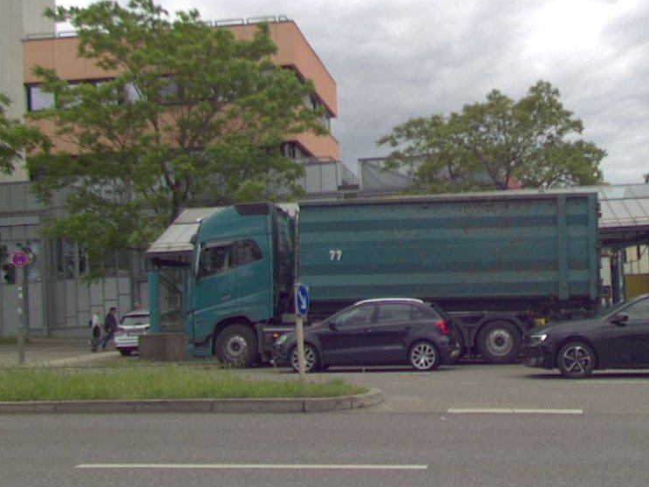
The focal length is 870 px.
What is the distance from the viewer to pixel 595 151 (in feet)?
107

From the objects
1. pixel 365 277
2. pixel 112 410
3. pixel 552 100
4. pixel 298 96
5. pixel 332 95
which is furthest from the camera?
pixel 332 95

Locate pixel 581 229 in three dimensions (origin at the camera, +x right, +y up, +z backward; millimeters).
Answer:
(5885, 332, -19325)

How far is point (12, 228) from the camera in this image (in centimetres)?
4405

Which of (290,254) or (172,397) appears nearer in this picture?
(172,397)

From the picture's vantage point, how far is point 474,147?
36.7 meters

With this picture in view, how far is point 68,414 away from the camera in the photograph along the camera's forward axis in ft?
36.4

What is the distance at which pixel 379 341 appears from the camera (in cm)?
1747

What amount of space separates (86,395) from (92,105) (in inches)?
915

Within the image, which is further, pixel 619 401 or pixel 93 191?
pixel 93 191

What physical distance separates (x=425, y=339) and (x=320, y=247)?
17.9 feet

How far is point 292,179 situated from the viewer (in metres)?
35.8

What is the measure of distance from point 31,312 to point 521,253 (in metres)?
30.4

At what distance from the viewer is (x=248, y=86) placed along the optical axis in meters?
37.0

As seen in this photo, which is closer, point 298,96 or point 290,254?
point 290,254

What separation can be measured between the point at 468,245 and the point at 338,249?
308cm

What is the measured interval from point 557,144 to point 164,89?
50.9 ft

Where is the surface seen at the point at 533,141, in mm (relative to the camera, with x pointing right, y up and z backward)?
(7698, 3619, -31279)

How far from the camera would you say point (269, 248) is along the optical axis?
23027mm

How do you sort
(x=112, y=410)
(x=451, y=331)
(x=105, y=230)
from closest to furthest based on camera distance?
(x=112, y=410)
(x=451, y=331)
(x=105, y=230)

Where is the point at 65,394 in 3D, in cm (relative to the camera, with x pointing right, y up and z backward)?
(-327, -189, -1162)

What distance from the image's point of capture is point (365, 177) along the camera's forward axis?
43090 millimetres

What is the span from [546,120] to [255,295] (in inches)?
665
